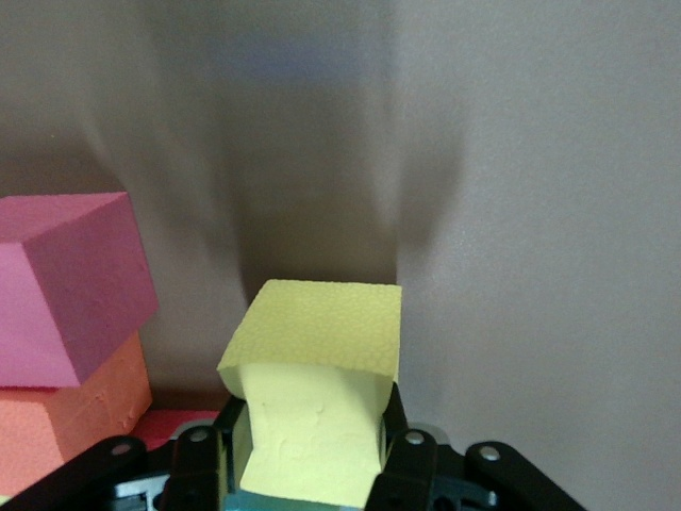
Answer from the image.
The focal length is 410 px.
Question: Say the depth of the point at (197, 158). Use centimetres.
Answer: Maybe 17 cm.

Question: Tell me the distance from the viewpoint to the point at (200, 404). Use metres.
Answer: Close to 0.23 m.

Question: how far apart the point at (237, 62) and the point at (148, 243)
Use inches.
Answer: It comes to 4 in.

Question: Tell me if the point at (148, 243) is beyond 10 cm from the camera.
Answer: yes

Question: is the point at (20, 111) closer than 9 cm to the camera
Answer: no

